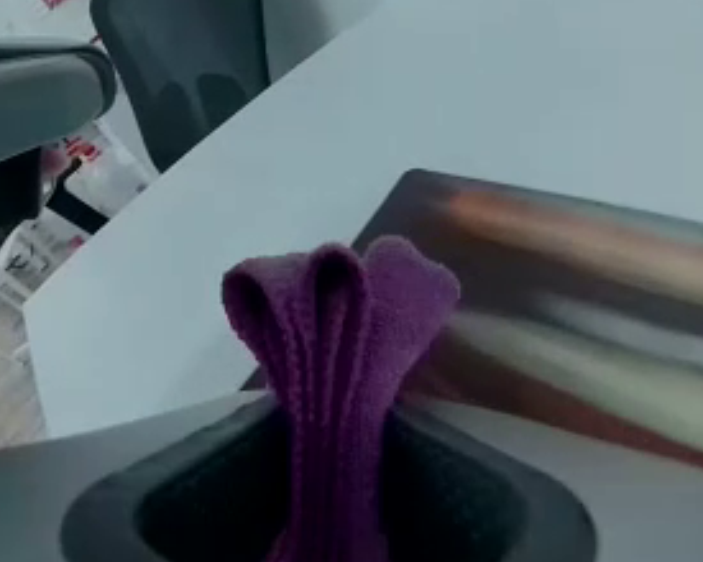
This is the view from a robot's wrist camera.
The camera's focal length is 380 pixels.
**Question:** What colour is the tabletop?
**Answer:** Pale grey or white

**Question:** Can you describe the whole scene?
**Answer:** A gripper with dark fingers holds a folded purple cloth above a pale table. A flat, shiny mat-like item with blurry streaks lies on the table to the right. At the upper left there is a dark chair, with some printed white packaging or paper below the table's edge.

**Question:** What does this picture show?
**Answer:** It shows a gripper pinching a folded piece of fabric over a light-coloured table, with a chair in the background.

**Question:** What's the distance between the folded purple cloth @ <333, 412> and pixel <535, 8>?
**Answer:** approx 43.3 cm

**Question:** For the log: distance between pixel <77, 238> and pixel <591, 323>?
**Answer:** Close to 233.5 cm.

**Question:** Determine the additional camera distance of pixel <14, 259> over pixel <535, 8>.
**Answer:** Roughly 120.6 cm.

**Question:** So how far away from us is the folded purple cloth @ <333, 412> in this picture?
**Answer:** Its depth is about 9.9 cm.

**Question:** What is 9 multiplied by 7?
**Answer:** Nine multiplied by seven is 63.

